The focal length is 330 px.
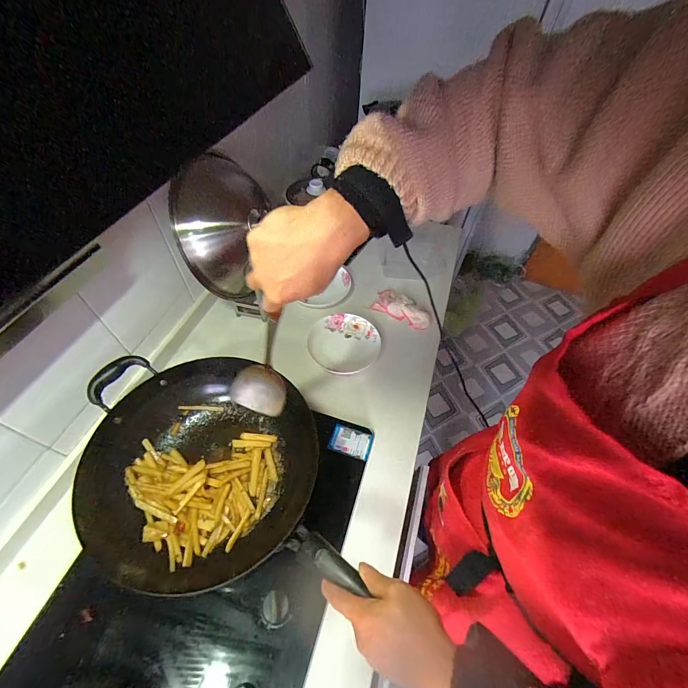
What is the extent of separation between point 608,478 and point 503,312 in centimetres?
207.9

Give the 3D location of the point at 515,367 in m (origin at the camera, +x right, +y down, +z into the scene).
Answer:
(0.970, 0.131, 1.873)

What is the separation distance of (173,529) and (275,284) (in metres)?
0.427

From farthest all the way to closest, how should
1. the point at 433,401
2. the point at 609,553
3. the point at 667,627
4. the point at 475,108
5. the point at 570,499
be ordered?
the point at 433,401
the point at 475,108
the point at 570,499
the point at 609,553
the point at 667,627

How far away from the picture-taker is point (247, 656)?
481mm

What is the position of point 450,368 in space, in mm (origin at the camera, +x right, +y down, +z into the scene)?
(579, 134, 1795)

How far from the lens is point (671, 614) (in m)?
0.181

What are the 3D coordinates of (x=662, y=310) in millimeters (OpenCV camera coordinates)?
(204, -22, 212)

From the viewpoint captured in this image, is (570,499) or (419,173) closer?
(570,499)

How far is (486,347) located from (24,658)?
6.591 ft

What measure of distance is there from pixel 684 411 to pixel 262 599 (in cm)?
58.8

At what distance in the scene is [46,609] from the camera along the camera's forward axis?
489 mm

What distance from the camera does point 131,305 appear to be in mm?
712

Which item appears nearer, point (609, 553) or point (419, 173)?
point (609, 553)

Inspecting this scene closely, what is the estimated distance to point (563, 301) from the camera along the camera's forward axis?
2137 millimetres

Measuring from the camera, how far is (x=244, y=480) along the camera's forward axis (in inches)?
21.93

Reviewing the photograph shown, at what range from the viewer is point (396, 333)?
876 mm

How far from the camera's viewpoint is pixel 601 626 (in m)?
0.227

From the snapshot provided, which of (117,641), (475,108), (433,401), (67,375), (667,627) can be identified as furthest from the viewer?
(433,401)

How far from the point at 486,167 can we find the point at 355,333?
0.559 metres

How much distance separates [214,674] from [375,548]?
28.2 cm

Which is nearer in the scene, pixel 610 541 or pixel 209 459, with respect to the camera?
pixel 610 541

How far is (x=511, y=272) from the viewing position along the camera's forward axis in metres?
2.173
